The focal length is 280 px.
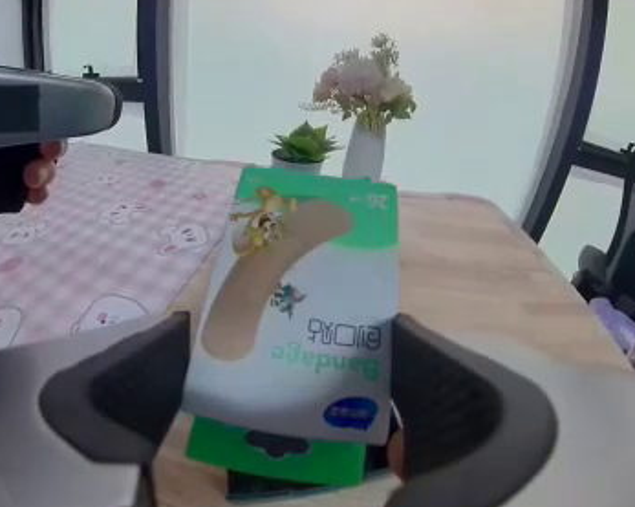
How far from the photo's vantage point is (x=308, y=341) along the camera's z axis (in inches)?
3.72

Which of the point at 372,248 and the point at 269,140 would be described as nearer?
the point at 372,248

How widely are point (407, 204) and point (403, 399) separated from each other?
609mm

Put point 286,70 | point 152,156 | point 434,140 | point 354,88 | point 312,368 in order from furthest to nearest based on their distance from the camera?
point 434,140 → point 286,70 → point 152,156 → point 354,88 → point 312,368

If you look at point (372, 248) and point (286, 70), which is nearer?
point (372, 248)

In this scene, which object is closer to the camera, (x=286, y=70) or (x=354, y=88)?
(x=354, y=88)

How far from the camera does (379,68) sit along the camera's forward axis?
1.180 ft

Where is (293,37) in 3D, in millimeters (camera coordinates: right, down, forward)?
(-74, -787, 812)

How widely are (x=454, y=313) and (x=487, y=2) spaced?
3.581 ft

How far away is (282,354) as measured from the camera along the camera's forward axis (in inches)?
3.64

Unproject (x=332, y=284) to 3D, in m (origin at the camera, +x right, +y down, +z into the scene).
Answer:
(0.005, 0.011, 0.101)

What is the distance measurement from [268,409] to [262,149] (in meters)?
1.147

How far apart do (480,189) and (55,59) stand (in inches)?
89.22

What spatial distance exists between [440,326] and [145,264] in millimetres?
414

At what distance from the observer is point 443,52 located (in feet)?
2.623

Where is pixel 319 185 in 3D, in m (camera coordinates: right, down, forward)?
(0.001, -0.026, 0.106)

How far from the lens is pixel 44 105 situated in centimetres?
7.0

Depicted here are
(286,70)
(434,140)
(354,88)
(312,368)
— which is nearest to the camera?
(312,368)

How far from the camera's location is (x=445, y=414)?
6.8 cm

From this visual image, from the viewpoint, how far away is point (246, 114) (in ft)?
3.321

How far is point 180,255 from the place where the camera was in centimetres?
39.4

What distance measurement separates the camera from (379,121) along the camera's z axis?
1.447 feet

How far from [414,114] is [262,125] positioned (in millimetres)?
618
